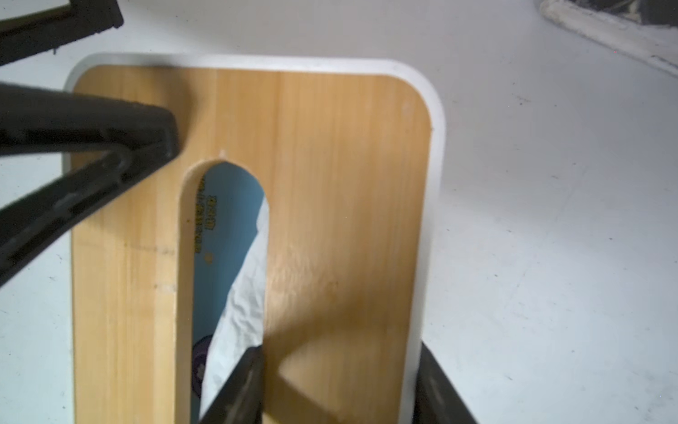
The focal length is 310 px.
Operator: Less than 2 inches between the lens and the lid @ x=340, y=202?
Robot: nope
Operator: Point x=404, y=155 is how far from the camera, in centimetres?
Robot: ~7.7 centimetres
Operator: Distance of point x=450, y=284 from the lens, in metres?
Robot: ~0.191 metres
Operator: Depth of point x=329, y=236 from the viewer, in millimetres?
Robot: ~83 millimetres
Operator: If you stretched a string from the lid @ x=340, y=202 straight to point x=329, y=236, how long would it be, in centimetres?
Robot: ~0.9 centimetres
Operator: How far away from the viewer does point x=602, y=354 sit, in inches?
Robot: ~7.3 inches
